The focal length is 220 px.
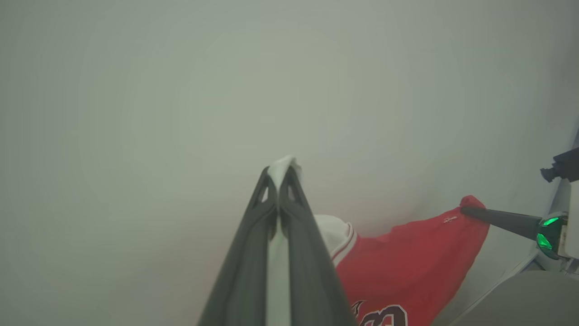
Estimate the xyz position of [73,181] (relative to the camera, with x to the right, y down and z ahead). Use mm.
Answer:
(-176, 22, 173)

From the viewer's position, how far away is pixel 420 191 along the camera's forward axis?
0.33m

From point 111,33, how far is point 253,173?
0.530ft

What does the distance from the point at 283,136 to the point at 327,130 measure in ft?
0.17

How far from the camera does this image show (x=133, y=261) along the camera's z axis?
0.674ft

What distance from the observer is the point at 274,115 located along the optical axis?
0.720 ft

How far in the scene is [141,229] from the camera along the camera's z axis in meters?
0.20

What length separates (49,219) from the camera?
173 mm

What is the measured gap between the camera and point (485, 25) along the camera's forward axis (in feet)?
0.99

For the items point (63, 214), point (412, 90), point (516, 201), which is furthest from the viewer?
point (516, 201)

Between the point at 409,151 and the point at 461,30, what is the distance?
17.7 cm

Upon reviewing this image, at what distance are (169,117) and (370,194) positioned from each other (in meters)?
0.25

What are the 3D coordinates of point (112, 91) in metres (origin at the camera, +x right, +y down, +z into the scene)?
(-0.138, -0.050, 0.169)

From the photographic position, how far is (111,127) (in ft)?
0.57

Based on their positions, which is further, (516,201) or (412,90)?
(516,201)

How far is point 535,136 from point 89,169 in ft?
2.36

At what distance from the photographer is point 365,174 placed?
0.28m

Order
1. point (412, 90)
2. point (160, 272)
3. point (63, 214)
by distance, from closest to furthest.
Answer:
point (63, 214) → point (160, 272) → point (412, 90)

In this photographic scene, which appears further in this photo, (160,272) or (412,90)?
(412,90)

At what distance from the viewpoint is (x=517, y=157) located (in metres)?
0.42

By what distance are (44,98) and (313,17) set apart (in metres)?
0.23

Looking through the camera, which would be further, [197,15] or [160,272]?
[160,272]

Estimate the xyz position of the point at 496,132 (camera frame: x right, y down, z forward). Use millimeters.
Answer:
(358, -38, 367)
